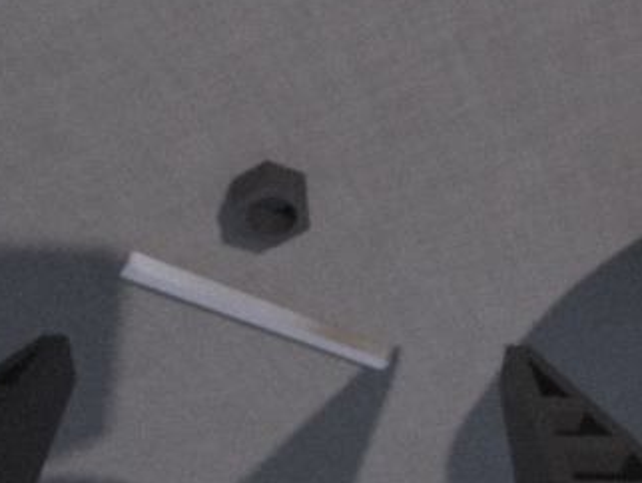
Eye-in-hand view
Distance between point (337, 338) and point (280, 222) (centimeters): 3.5
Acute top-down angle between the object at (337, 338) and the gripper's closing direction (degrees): 35
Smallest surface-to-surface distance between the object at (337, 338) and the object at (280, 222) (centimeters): 1.6
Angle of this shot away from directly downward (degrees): 45
